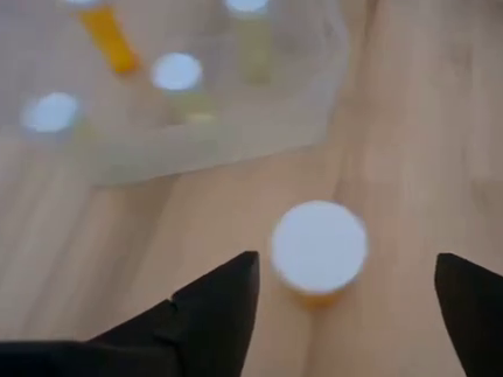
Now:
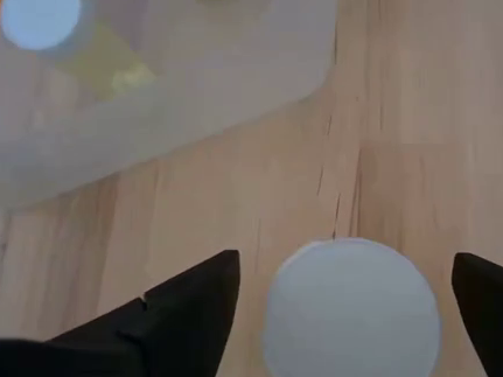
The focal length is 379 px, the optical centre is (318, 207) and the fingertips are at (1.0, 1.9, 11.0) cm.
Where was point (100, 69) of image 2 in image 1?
[193, 106]
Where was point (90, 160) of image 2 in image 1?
[162, 163]
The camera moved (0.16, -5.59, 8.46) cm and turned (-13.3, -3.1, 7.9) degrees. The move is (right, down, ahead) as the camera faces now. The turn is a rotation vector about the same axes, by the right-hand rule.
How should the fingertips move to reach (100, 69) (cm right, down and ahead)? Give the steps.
In image 1: (193, 106)
Lens distortion: small
Without the rotation = (193, 106) rotated by (13.3, 3.1, -7.9) degrees = (186, 26)
Shift in x = 186 − 100 = 86 px
Pixels from centre = 186 − 318 = -132 px
Depth = (focal length × move right − pixels from centre × move ahead) ÷ shift = (379 × 0.16 − (-132) × 8.46) ÷ 86 = (60.64 − (-1116.72)) ÷ 86 = 1177.36 ÷ 86 = 13.7 cm
Right of the camera ≈ -8.0 cm
Down from the camera ≈ -5.1 cm
From the fingertips = (right, down, depth) − fingertips = (-8.0, -5.1, 13.7) − (1.0, 1.9, 11.0) = (-9.0, -7.0, 2.7) cm
Between the fingers? no
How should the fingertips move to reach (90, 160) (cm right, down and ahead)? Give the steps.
In image 1: (162, 163)
Lens distortion: small
Without the rotation = (162, 163) rotated by (13.3, 3.1, -7.9) degrees = (168, 94)
Shift in x = 168 − 90 = 78 px
Pixels from centre = 168 − 318 = -150 px
Depth = (focal length × move right − pixels from centre × move ahead) ÷ shift = (379 × 0.16 − (-150) × 8.46) ÷ 78 = (60.64 − (-1269)) ÷ 78 = 1329.64 ÷ 78 = 17.0 cm
Right of the camera = (x − centre x) × depth ÷ focal length = (90 − 318) × 17.0 ÷ 379 = -10.2 cm
Down from the camera = (y − centre y) × depth ÷ focal length = (160 − 207) × 17.0 ÷ 379 = -2.1 cm
From the fingertips = (right, down, depth) − fingertips = (-10.2, -2.1, 17.0) − (1.0, 1.9, 11.0) = (-11.2, -4.0, 6.0) cm
Between the fingers? no
